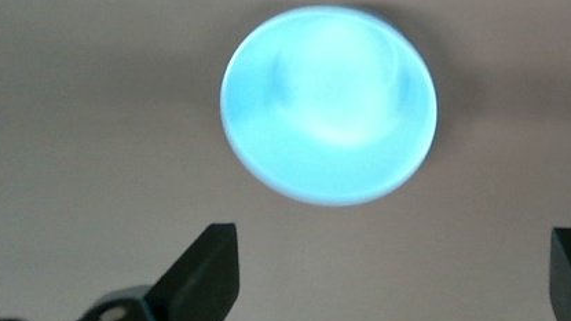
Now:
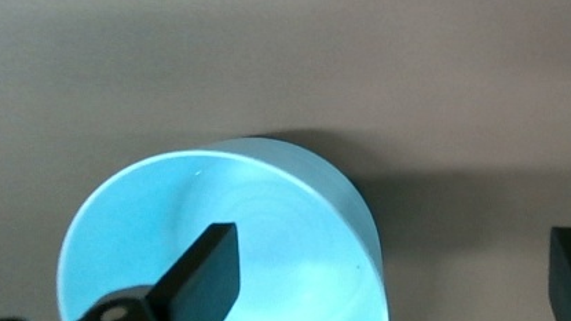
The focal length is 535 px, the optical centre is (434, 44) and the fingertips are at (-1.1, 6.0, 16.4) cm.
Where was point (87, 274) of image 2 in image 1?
[235, 101]
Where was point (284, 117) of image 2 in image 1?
out of view
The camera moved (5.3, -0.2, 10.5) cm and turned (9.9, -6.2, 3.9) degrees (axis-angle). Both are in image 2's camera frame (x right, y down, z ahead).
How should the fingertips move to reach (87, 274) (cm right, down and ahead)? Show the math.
Match in image 1: (235, 101)
Lens distortion: small
With the camera's turn undone = (235, 101) rotated by (-9.9, 6.2, -3.9) degrees = (300, 205)
Parallax in x = 300 - 87 = 213 px
Pixels from centre = 300 - 434 = -134 px
Depth = (focal length * move right - pixels from centre * move ahead) / parallax = (535 * 5.3 - (-134) * 10.5) / 213 = (2835.5 - (-1407)) / 213 = 4242.5 / 213 = 19.9 cm
Right of the camera: about -13.1 cm
Down from the camera: about 8.7 cm
From the fingertips = (right, down, depth) - fingertips = (-13.1, 8.7, 19.9) - (-1.1, 6.0, 16.4) = (-12.0, 2.7, 3.5) cm
Is that point where the fingertips would close? no
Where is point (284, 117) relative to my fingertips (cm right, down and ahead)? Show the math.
Match in image 1: out of view, so can't triangulate
Depth by eye: about 21.6 cm
Right of the camera = (x - centre x) * depth / focal length = (284 - 434) * 21.6 / 535 = -6.1 cm
Down from the camera = (y - centre y) * depth / focal length = (117 - 44) * 21.6 / 535 = 2.9 cm
From the fingertips = (right, down, depth) - fingertips = (-6.1, 2.9, 21.6) - (-1.1, 6.0, 16.4) = (-5.0, -3.1, 5.2) cm
Is that point where the fingertips would close? no
